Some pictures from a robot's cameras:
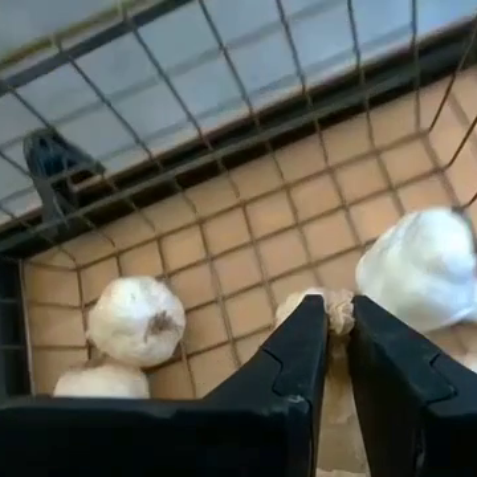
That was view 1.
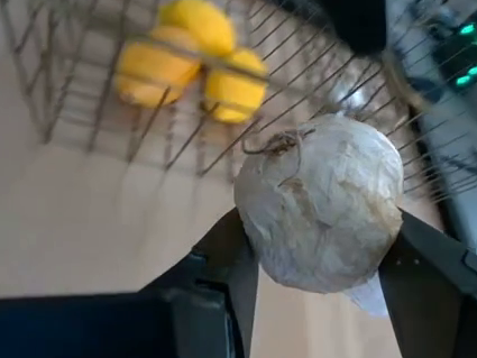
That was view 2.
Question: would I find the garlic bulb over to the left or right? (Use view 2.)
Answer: Right.

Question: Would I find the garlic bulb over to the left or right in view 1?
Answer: Left.

